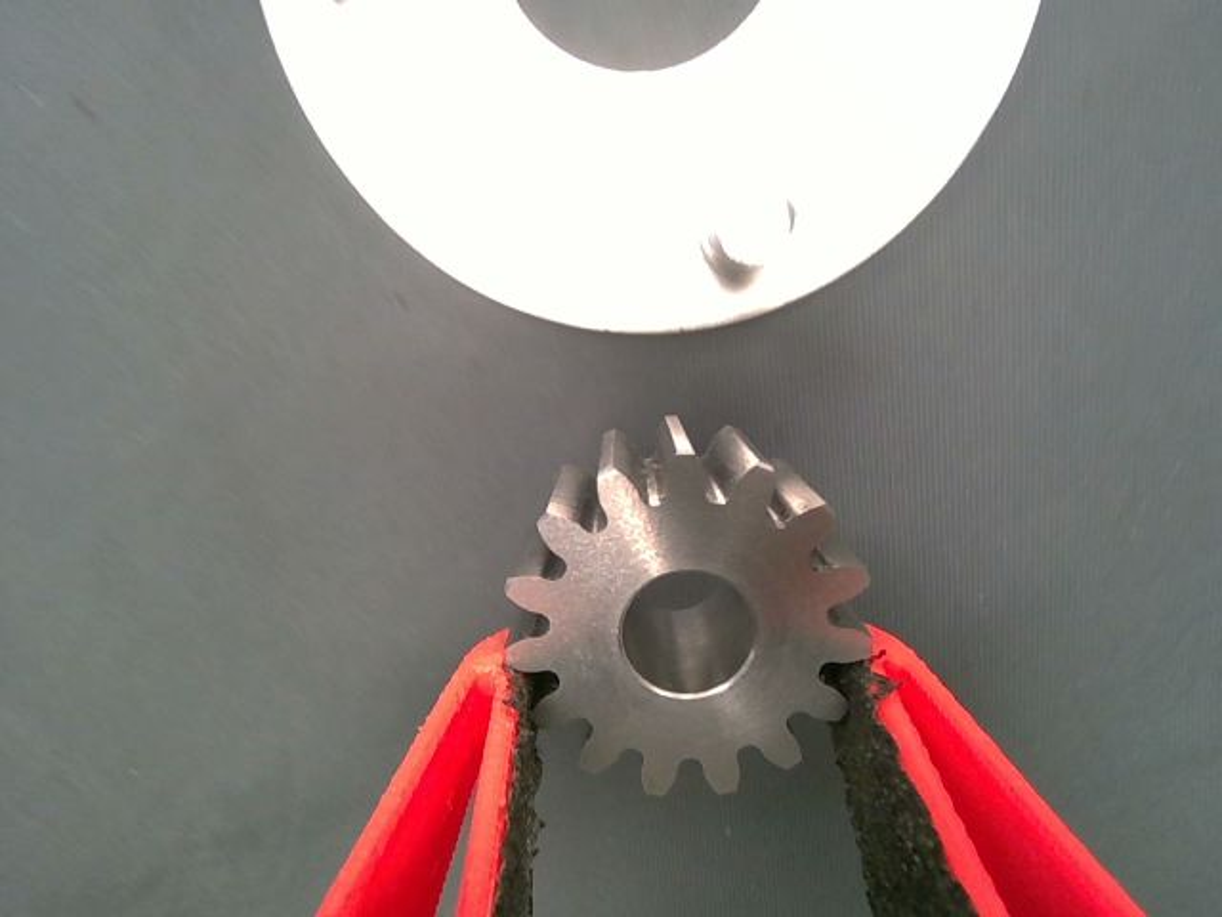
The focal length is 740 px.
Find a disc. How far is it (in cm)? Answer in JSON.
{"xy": [697, 191], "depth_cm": 13.2}
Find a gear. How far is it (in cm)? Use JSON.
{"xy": [684, 564], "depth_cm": 8.1}
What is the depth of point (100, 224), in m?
0.144
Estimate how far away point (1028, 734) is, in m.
0.165
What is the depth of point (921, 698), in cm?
7.8
